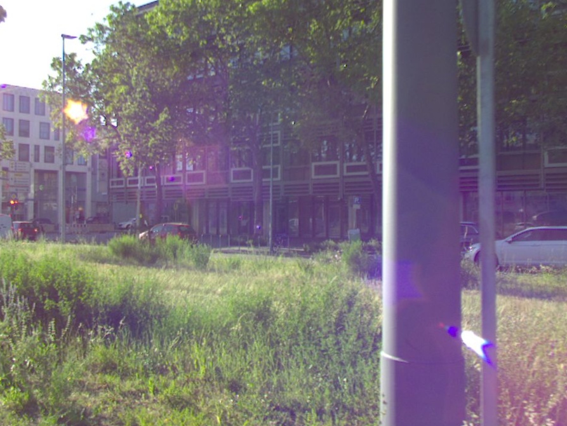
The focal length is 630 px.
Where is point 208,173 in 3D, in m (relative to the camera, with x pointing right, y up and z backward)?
(-6.38, 3.27, -52.99)

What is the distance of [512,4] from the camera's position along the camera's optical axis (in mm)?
2308

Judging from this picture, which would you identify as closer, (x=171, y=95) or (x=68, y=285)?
(x=68, y=285)

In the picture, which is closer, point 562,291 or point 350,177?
point 562,291

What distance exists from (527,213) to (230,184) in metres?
21.3

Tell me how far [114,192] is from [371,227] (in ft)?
80.5

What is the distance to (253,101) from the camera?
39.5 metres

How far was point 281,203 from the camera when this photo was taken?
5180 cm

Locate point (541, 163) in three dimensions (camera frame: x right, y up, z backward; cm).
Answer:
(1428, 275, -3725)

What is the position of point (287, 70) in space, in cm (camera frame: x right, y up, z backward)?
(12, 720, -3312)

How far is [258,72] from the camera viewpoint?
35.2 meters

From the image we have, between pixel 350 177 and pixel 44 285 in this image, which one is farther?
pixel 350 177

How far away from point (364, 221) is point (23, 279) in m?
42.3

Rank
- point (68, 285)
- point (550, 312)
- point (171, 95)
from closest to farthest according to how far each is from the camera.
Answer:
point (68, 285) < point (550, 312) < point (171, 95)

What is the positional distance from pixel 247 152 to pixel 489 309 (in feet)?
142

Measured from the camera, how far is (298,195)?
150 ft

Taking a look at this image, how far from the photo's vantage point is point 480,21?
2.01 meters

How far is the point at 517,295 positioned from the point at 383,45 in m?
8.67

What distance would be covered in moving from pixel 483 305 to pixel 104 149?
1799 inches

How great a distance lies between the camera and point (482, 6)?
207cm

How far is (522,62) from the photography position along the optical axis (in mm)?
28770

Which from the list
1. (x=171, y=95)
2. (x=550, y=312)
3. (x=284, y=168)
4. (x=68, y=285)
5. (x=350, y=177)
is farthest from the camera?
(x=284, y=168)

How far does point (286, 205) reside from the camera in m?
51.3
